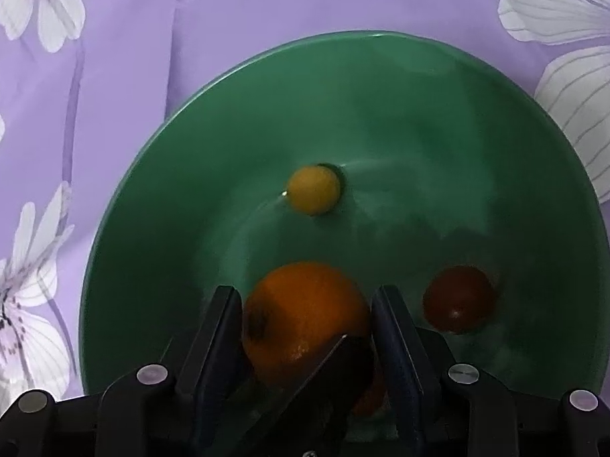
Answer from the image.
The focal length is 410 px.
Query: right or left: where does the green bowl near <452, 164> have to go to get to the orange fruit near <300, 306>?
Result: Left.
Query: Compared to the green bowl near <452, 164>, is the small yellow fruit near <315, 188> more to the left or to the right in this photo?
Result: Left.
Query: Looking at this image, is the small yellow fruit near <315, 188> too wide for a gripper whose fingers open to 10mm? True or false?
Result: True.
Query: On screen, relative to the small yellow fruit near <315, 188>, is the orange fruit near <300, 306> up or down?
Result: Down.
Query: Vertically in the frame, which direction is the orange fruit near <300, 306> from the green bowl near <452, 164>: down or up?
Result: Down.
